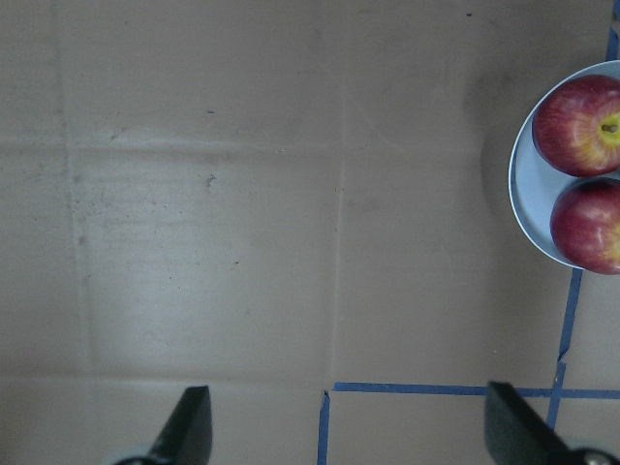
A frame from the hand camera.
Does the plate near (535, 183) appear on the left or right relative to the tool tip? The answer is right.
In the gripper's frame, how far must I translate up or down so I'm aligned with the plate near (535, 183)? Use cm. It's 7.4 cm up.
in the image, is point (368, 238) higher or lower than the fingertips Point (368, 238) is higher in the image.
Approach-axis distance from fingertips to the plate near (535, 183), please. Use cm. 25.9 cm.
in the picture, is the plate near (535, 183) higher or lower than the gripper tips In the picture, the plate near (535, 183) appears higher than the gripper tips.
